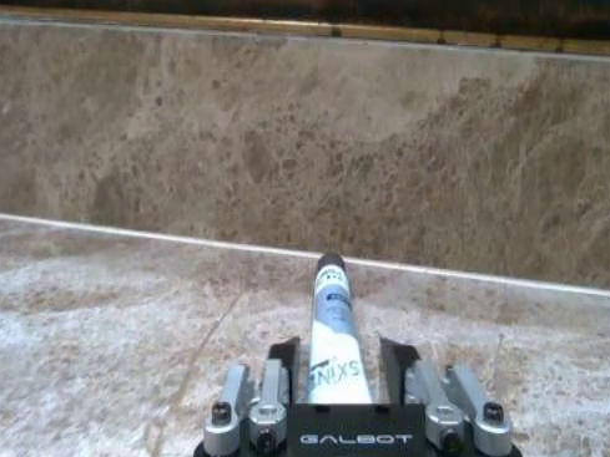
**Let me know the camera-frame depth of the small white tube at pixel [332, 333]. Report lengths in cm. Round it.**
22 cm

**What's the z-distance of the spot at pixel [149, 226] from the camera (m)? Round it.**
0.34 m

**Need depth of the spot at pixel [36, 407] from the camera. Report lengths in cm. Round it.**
20 cm

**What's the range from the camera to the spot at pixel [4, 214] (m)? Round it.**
0.36 m

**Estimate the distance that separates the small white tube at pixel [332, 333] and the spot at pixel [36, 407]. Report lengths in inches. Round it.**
6 in

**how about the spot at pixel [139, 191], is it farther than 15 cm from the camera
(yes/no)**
yes

